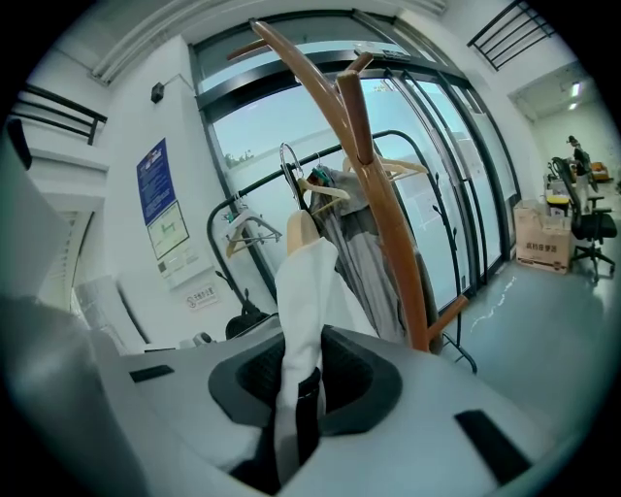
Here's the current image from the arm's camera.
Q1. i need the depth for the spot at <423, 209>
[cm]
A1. about 93.0 centimeters

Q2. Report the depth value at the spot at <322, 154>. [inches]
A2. about 20.5 inches

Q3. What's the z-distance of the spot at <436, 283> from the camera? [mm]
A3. about 1011 millimeters

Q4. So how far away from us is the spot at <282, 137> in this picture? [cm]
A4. about 87.0 centimeters

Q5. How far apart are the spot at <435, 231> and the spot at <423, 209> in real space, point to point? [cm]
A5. about 20.9 centimeters

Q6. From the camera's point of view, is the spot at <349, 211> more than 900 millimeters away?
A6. no

